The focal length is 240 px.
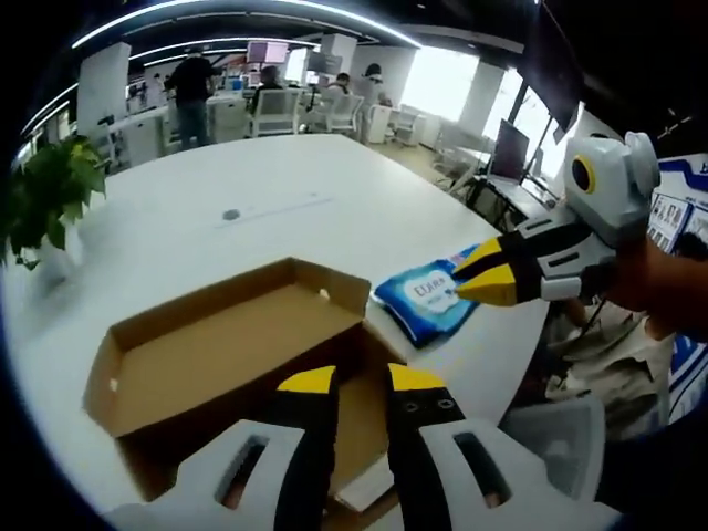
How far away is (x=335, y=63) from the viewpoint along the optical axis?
264.1 cm

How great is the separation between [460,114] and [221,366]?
17.133ft

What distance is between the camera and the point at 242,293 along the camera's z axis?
0.935 ft

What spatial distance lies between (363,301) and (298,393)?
0.161 metres

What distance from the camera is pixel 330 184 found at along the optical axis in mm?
623

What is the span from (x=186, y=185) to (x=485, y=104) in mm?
5099

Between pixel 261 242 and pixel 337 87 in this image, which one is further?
pixel 337 87

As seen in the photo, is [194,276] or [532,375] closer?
[194,276]

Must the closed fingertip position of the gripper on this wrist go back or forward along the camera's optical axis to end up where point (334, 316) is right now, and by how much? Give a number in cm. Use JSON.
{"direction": "forward", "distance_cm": 11.5}

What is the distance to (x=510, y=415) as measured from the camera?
0.245 m

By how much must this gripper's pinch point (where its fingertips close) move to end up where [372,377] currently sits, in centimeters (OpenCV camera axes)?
(1.4, 8.5, 13.0)

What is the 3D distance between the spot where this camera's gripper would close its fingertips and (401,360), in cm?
9.7

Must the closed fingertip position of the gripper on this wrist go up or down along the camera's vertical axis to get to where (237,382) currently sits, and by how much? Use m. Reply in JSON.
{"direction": "down", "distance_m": 0.047}

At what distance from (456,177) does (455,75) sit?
324.9 centimetres

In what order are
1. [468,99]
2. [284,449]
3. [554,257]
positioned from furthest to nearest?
[468,99]
[554,257]
[284,449]

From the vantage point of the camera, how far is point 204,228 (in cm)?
38.7

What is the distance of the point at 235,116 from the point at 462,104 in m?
4.168

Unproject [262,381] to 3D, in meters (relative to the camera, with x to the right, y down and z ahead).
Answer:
(-0.085, 0.100, 0.167)

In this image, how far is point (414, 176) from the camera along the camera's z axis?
0.839 metres

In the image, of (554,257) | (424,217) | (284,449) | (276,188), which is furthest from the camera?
(424,217)

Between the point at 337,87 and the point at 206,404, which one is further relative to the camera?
the point at 337,87

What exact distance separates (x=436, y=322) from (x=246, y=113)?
300.9 centimetres

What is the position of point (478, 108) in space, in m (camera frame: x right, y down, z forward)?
(2.335, -3.116, 3.522)

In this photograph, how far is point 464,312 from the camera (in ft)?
1.127

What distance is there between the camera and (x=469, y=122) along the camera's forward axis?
374.5cm

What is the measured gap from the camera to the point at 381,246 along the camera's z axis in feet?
1.534

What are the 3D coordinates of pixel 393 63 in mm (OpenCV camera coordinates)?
(697, -4549, 3833)
